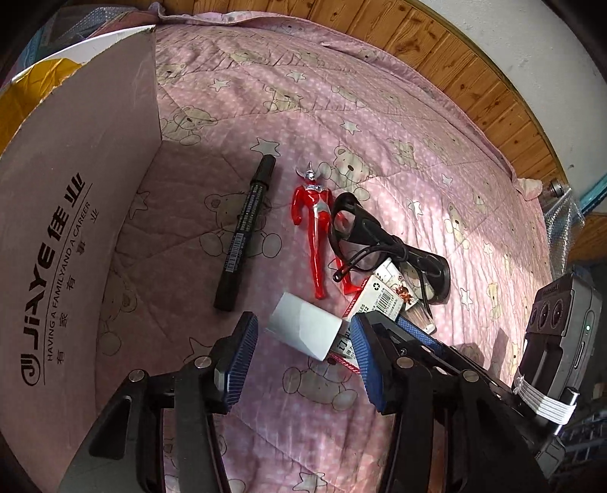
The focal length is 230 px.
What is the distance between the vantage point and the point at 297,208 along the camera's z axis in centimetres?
18.6

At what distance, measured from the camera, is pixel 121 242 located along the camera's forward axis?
5.28 inches

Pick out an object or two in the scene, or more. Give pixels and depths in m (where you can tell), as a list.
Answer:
- black marker (247, 235): 0.158 m
- cardboard box (76, 228)
- white block (304, 332): 0.138 m

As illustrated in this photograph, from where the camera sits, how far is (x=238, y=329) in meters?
0.10

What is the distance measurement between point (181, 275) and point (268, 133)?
0.527 feet

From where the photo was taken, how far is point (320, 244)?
0.18 meters

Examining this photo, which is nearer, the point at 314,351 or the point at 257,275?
the point at 314,351

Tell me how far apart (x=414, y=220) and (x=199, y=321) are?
23.0cm

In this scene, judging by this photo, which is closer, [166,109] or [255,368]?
[255,368]

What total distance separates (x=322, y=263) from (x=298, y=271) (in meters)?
0.02

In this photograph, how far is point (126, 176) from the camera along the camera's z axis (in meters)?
0.12

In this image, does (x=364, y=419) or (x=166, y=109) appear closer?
(x=364, y=419)

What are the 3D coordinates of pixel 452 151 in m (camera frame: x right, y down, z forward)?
(0.294, -0.209, 0.359)

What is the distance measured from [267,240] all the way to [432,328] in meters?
0.17

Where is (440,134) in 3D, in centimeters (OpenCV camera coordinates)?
(28.1, -25.2, 37.1)

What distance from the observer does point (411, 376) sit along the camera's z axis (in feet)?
0.22

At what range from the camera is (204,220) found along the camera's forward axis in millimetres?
162

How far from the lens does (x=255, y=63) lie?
25.1cm
